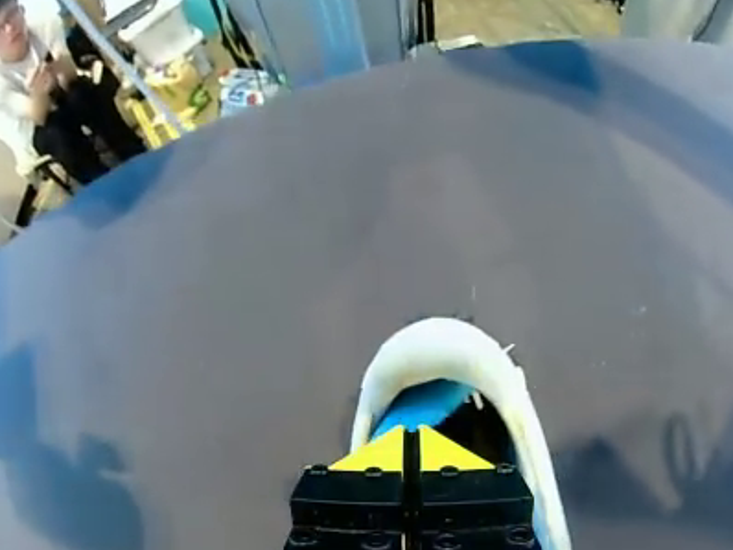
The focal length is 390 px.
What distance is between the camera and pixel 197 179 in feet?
1.040

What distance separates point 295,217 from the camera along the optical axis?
280mm

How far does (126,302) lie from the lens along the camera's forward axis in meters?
0.285

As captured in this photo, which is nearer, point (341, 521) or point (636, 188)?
point (341, 521)

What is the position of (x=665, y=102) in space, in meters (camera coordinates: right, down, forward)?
(0.282, -0.171, 0.265)

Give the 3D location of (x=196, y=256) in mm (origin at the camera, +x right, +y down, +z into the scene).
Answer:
(-134, -14, 286)

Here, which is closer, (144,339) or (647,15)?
(144,339)

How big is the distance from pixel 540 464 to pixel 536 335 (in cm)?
12.0

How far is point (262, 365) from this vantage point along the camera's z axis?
24.4 cm

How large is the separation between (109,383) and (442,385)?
277mm

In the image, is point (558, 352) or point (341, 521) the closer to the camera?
point (341, 521)

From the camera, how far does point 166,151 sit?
342mm

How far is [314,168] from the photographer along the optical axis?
29.5 cm

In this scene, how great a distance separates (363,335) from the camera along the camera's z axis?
23.8 centimetres

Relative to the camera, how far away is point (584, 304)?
21.7 cm

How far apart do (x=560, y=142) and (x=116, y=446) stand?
42.5 cm

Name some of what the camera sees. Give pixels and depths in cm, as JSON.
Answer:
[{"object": "white shoe", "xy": [544, 501], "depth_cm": 10.3}, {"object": "blue insole", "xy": [420, 411], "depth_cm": 13.2}]

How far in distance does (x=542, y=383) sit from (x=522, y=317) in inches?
1.69
